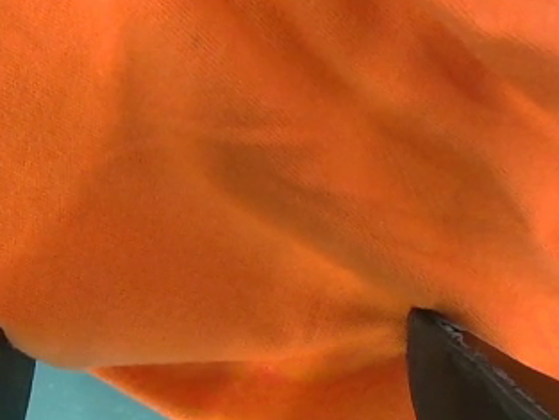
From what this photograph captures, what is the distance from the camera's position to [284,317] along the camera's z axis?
0.444 feet

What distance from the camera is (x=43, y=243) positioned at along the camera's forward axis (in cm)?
11.2

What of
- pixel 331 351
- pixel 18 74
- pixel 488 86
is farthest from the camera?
pixel 331 351

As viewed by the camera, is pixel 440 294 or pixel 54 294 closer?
pixel 54 294

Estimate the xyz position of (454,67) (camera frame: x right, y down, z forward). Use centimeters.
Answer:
(2.8, -2.3, 11.8)

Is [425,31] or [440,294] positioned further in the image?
[440,294]

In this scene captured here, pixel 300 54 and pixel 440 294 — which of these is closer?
pixel 300 54

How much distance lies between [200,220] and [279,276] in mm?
20

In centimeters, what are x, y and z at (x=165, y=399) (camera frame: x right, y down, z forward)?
(-2.5, 4.1, 14.8)

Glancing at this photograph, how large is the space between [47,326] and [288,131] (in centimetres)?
5.4

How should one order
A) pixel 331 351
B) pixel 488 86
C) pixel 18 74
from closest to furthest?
1. pixel 18 74
2. pixel 488 86
3. pixel 331 351

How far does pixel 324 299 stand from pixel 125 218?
1.68 inches

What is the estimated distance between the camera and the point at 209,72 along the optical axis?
0.359ft

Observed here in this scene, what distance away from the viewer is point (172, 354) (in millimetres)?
133

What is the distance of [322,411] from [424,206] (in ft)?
0.166

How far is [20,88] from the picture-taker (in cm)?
10.0

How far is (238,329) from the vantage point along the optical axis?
13.3 centimetres

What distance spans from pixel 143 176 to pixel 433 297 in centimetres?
6.2

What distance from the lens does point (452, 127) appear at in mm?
123

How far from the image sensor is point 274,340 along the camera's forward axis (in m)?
0.137

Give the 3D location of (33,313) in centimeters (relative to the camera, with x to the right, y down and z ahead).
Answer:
(-4.3, 1.8, 11.8)

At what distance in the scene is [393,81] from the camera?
0.388 ft

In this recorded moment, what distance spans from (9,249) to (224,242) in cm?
3.8
